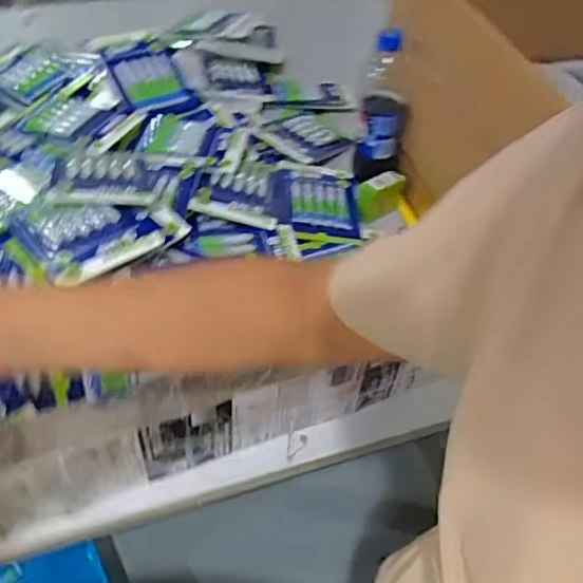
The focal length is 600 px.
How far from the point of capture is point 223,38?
119.9 centimetres

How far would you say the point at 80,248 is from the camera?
639 millimetres

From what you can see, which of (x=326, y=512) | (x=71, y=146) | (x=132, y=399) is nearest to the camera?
(x=132, y=399)

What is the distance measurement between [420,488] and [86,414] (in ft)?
3.50

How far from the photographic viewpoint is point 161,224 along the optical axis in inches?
27.90

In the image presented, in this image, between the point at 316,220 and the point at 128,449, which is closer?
the point at 128,449

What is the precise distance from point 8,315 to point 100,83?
671 millimetres

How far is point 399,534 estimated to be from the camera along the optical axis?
4.554 feet

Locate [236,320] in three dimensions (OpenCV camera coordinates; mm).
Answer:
(-37, 19, 399)

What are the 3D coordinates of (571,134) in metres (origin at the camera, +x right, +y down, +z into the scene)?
(0.112, -0.062, 0.240)

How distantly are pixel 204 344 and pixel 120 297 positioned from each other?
0.202 ft

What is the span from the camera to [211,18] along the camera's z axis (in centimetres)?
125.4

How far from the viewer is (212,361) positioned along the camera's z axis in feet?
1.34

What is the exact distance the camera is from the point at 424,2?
2.850 feet

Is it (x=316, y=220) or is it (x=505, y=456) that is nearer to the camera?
(x=505, y=456)

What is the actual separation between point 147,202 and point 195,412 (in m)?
0.27

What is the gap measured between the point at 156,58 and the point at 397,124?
0.38m

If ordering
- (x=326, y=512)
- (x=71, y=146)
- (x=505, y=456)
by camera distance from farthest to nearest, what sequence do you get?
(x=326, y=512), (x=71, y=146), (x=505, y=456)

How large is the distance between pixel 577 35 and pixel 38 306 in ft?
3.18

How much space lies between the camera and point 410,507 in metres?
1.40

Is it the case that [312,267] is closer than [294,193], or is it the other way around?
[312,267]

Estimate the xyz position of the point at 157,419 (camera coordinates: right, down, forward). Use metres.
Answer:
(-0.119, 0.114, 0.534)

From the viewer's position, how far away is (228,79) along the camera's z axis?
3.473 feet
